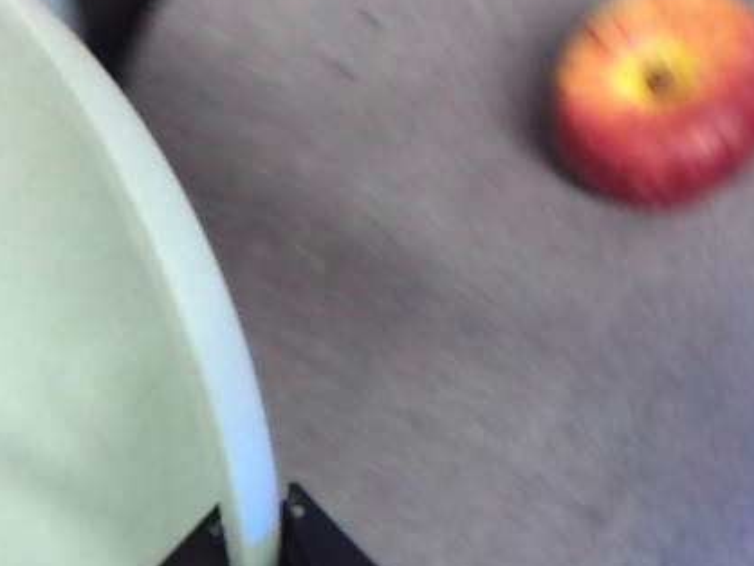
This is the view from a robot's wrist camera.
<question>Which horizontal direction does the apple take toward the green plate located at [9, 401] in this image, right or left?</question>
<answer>left</answer>
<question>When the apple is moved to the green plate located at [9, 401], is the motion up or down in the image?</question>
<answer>down</answer>
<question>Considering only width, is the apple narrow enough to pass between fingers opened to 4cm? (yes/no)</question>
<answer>No</answer>
